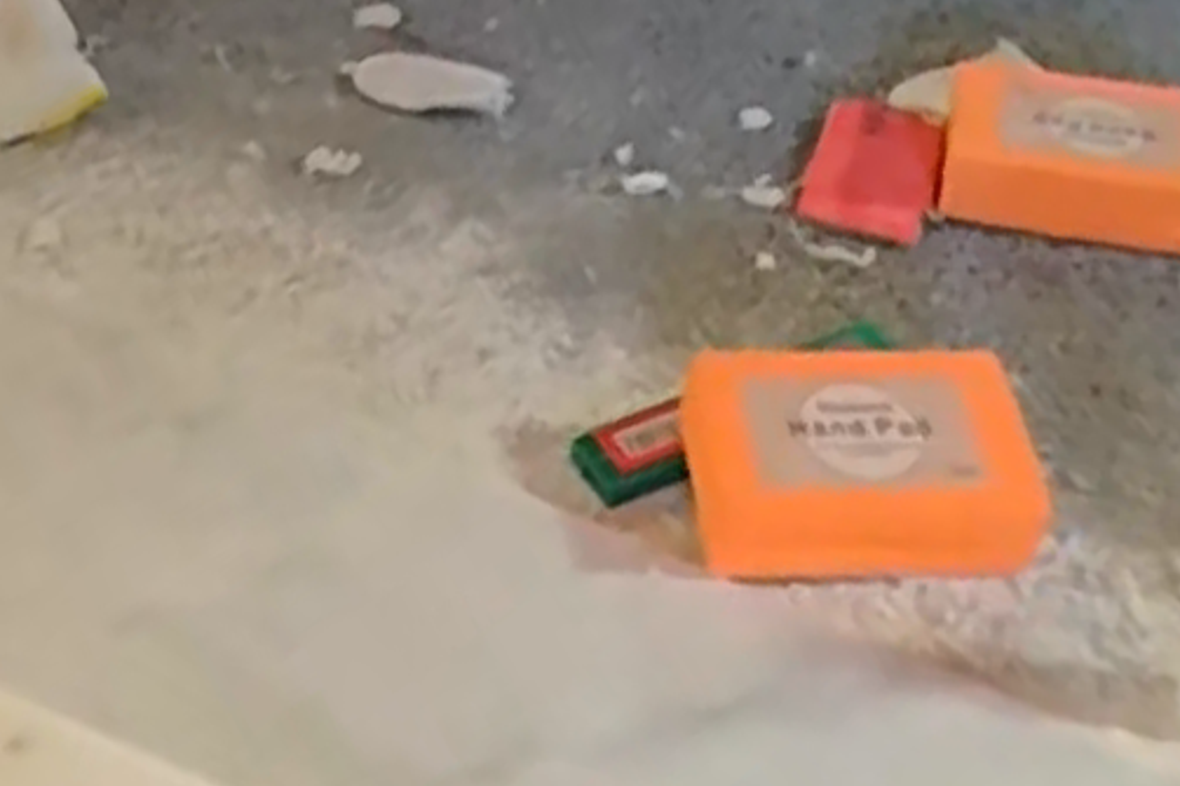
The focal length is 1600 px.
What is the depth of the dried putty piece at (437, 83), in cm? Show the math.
Edges: (343, 72), (512, 93)
Real size ≈ 6.8 cm
Apparent size = √((512 − 343)² + (93 − 72)²) = 170 px
Distance = focal length × real size / apparent size = 1600 × 6.8 / 170 = 64.0 cm
